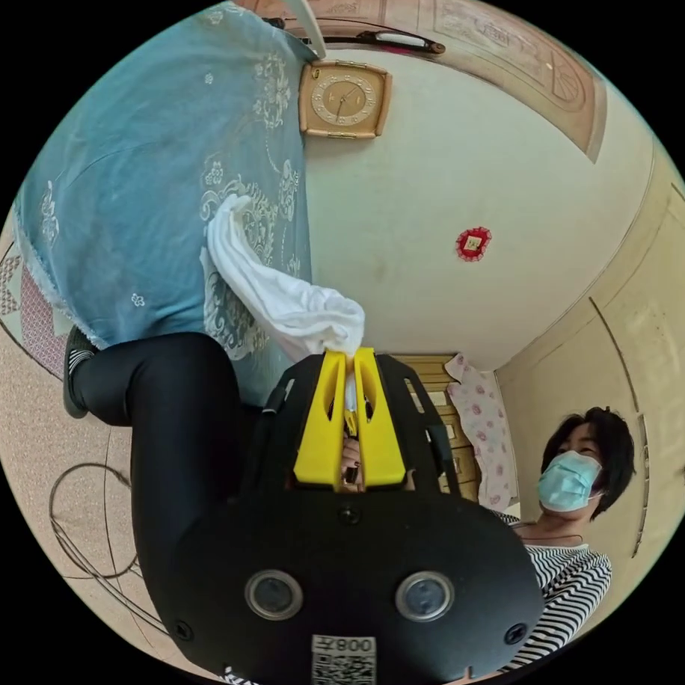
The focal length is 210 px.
Which lies at the greater depth: pixel x=317, y=205 or pixel x=361, y=247?
Pixel x=361, y=247
So how far away from us is pixel x=512, y=487 in this picture? Write numbers in words.
Two hundred seven centimetres
Verify: pixel x=345, y=230 has smaller depth from the camera than pixel x=392, y=328. Yes or no?
Yes
how far away is pixel x=316, y=206 from the camera in this shot
Write numbers in words.
One hundred forty-nine centimetres
